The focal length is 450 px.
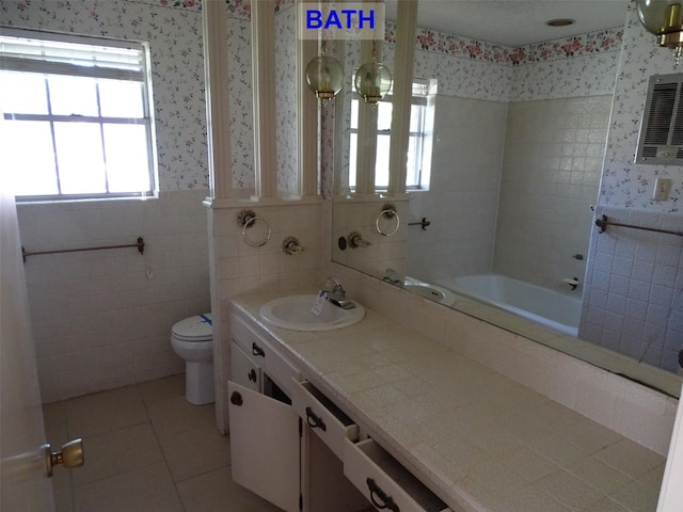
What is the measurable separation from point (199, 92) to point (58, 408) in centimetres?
209

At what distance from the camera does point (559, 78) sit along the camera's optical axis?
1.38m

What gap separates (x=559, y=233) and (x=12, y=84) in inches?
110

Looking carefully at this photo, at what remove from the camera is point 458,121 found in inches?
69.8

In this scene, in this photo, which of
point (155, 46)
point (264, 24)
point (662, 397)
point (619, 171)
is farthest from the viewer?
point (155, 46)

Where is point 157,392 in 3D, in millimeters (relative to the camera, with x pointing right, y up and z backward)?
(-1181, -873, -2861)

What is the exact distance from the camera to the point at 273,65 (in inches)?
84.0

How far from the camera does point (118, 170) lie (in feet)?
9.01

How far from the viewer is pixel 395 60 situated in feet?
6.32

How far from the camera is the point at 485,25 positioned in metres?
1.67

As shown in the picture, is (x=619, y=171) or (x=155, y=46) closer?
(x=619, y=171)

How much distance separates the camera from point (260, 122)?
85.4 inches

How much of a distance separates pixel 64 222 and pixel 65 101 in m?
0.69

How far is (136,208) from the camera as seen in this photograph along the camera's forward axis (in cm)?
274

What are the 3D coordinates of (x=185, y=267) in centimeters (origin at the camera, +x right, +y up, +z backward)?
(-104, -7, -296)

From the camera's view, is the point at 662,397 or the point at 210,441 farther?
the point at 210,441

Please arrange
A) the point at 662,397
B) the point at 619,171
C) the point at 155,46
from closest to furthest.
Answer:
the point at 662,397 → the point at 619,171 → the point at 155,46

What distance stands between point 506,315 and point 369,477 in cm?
70

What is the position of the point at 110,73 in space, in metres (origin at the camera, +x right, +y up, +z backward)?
(-1.34, 1.06, -2.60)

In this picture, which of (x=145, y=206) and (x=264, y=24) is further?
(x=145, y=206)

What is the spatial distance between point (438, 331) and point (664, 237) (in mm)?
761

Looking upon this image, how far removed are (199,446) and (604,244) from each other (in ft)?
6.91

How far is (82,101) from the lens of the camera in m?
2.59
